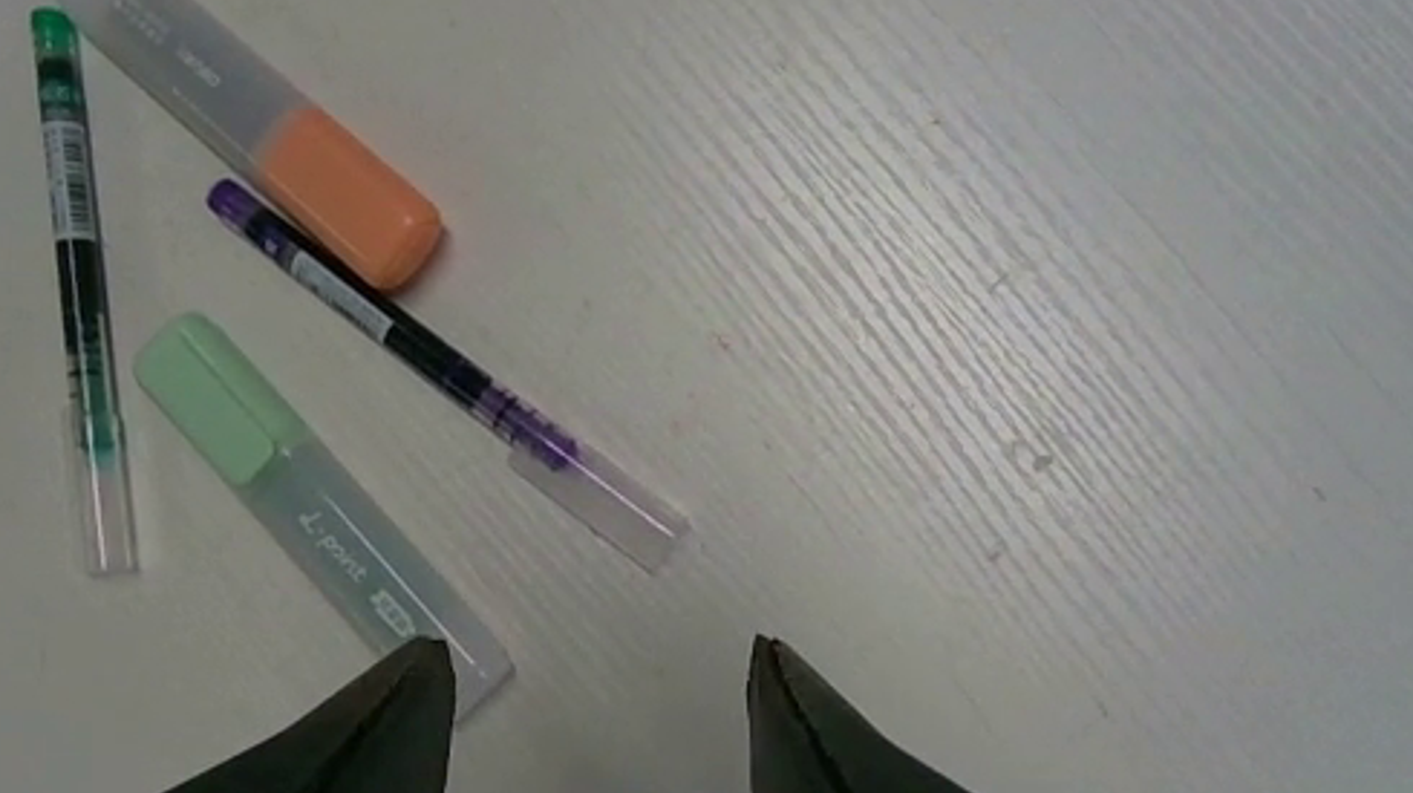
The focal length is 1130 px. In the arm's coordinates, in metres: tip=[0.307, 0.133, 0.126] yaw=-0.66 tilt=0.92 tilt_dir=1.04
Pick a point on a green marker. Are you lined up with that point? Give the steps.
Green marker: pixel (99, 439)
Going straight down, the gripper lands at: (697, 624)
Gap right in the image ≈ -0.150 m
Gap up in the image ≈ 0.043 m
Image right, in the arm's axes = (cos(yaw), sin(yaw)) = (cos(-0.66), sin(-0.66)) = (0.790, -0.613)
Image up, in the arm's axes = (-sin(yaw), cos(yaw)) = (0.613, 0.790)
Move = gap right × image right + gap up × image up = -0.150 × (0.790, -0.613) + 0.043 × (0.613, 0.790) = (-0.092, 0.126) m
Goal = tip + move = (0.307, 0.133) + (-0.092, 0.126) = (0.215, 0.259) m
Distance to move = √((-0.092)² + 0.126²) = 0.156 m
Lined up (within 0.02 m)? 0.156 ≥ 0.02, so no
